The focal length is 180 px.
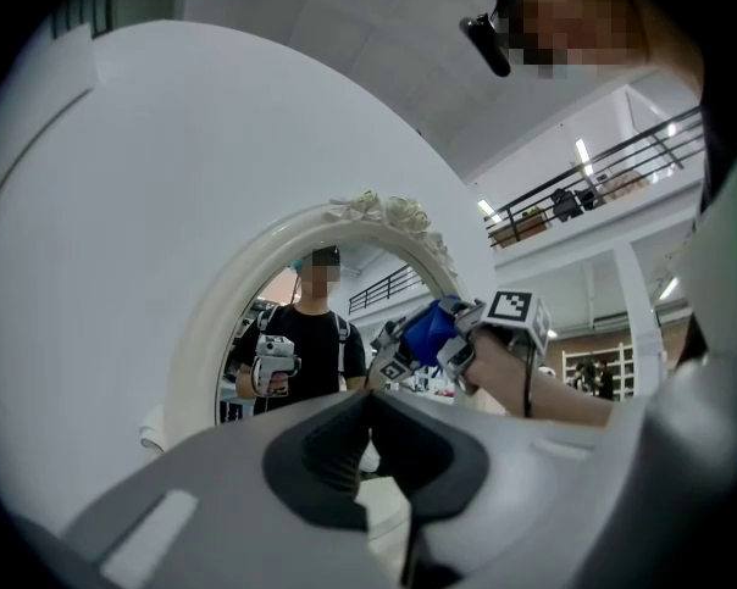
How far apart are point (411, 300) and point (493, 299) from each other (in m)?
3.37

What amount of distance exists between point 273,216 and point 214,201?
8.7 cm

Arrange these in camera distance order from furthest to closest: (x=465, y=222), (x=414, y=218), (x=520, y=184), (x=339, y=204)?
(x=520, y=184) → (x=465, y=222) → (x=414, y=218) → (x=339, y=204)

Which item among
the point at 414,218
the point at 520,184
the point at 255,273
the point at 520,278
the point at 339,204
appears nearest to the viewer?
the point at 255,273

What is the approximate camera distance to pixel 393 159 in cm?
45.3

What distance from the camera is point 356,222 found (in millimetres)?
288

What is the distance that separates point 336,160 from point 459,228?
42.7 cm

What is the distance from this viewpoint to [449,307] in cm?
31.6

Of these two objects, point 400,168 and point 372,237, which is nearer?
point 372,237

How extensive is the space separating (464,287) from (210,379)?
468 millimetres

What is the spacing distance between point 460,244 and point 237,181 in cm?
56.0

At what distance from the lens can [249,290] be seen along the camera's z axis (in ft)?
0.63

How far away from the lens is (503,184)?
117.85 inches

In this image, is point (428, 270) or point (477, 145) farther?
point (477, 145)

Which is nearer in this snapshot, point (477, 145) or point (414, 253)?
point (414, 253)

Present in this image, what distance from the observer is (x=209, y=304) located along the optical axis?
0.16 m

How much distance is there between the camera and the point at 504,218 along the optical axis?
2.42m

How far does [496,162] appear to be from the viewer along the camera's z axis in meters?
2.66

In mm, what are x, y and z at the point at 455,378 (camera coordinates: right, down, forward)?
(125, 120, 236)

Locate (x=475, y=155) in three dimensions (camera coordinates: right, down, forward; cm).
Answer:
(208.6, -272.1, 282.1)

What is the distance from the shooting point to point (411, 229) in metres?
0.34

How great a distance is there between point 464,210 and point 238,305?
0.76 meters

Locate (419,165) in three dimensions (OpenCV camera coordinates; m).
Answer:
(0.170, -0.433, 0.534)
